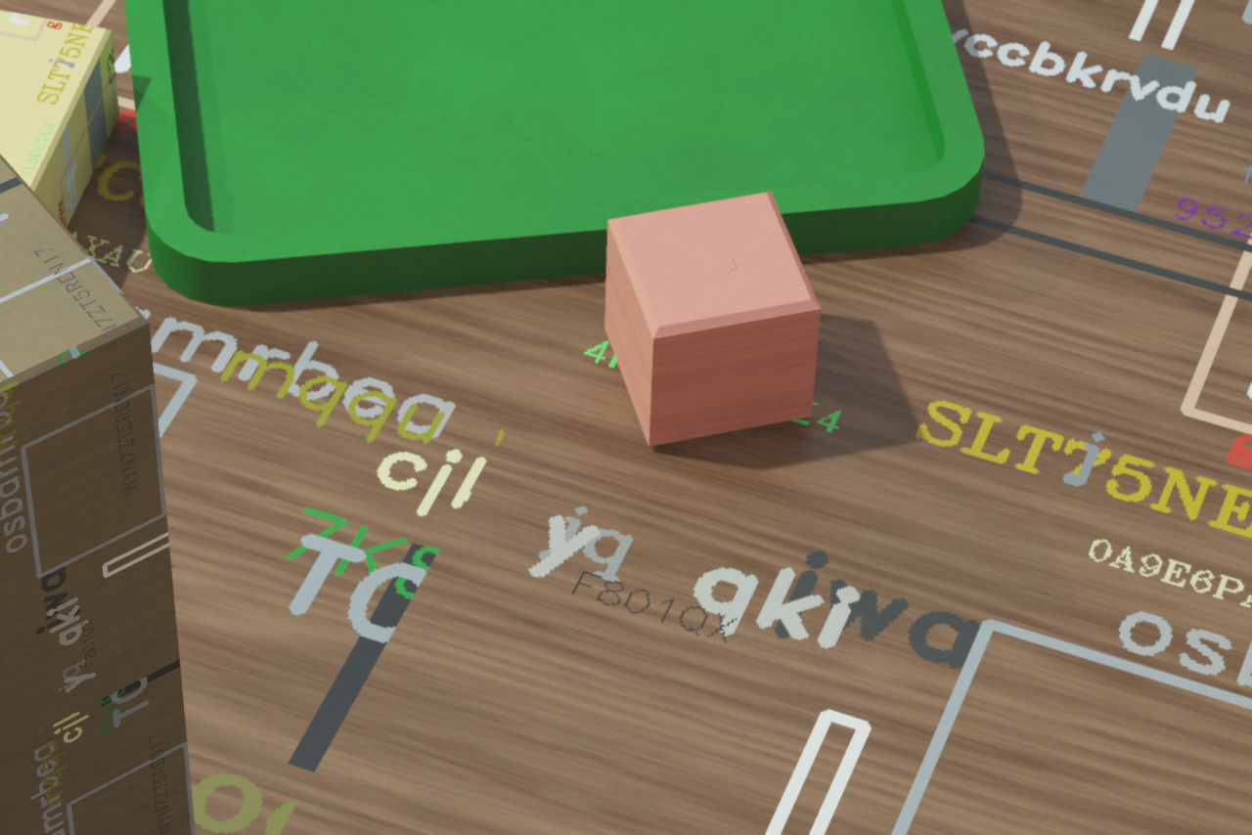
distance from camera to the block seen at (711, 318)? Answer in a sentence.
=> The block seen at (711, 318) appears at a camera distance of 26.6 in.
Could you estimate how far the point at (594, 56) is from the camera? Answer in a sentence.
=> Along the camera's viewing axis, the point at (594, 56) is 29.8 in out.
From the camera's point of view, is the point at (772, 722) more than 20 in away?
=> Yes
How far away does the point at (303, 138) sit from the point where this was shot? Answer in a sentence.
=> The point at (303, 138) appears at a camera distance of 29.1 in.
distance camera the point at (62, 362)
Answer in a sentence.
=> The point at (62, 362) lies at roughly 17.9 in from the camera.
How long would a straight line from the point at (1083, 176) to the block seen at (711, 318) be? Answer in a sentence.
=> Going straight from the point at (1083, 176) to the block seen at (711, 318) covers 4.0 in.
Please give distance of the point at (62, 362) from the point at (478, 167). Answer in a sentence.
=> The point at (62, 362) and the point at (478, 167) sit about 11.2 in from each other.
